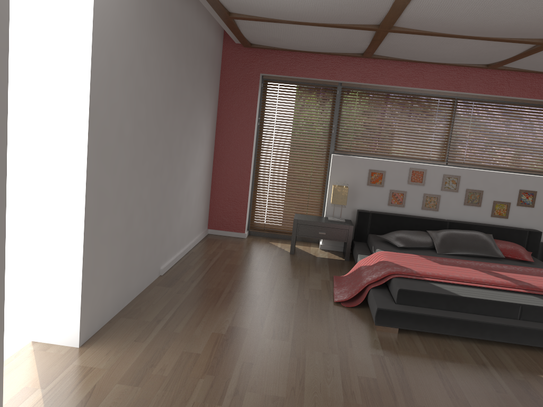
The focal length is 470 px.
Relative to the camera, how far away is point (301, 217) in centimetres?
566

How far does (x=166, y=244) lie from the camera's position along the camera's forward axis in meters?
4.40

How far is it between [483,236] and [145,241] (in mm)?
3560

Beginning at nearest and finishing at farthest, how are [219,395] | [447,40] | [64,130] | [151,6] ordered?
[219,395] → [64,130] → [151,6] → [447,40]

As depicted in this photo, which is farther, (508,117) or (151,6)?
(508,117)

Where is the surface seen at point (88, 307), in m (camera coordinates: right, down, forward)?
(-1.13, 0.64, 2.91)

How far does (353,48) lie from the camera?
496 centimetres

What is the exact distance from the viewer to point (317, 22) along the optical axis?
4037 millimetres

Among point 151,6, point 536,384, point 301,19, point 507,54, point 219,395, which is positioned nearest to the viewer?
point 219,395

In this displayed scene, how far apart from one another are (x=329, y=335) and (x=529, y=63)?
11.6 ft

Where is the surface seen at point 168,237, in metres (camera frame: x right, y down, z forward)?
(-0.97, 0.32, 4.46)

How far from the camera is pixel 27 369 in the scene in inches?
100

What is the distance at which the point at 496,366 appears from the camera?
316 centimetres

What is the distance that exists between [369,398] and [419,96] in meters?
4.26

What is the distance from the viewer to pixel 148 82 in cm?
347

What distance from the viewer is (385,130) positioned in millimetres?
6026

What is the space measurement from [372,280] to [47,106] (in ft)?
9.14

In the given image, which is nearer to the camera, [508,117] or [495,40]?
[495,40]

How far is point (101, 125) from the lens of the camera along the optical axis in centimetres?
280

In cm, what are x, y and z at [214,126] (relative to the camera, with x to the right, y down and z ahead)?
(-71, -96, 589)

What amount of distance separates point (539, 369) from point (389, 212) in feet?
9.37

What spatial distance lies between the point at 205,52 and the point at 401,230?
9.49 feet

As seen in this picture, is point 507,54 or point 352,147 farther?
point 352,147
